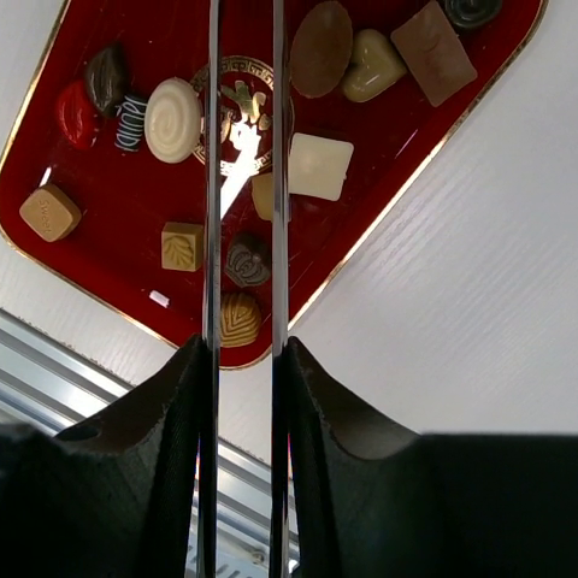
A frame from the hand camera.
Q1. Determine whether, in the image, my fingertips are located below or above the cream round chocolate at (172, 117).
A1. Below.

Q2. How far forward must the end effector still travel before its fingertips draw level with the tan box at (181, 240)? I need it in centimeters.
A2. 8.9 centimeters.

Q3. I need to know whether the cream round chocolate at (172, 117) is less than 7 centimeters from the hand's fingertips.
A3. No.

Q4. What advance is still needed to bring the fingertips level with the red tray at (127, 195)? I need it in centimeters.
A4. 11.4 centimeters.

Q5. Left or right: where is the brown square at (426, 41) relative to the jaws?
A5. Right.

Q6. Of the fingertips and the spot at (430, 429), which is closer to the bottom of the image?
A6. The spot at (430, 429).

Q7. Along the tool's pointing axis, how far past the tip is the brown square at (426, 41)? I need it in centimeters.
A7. 11.7 centimeters.

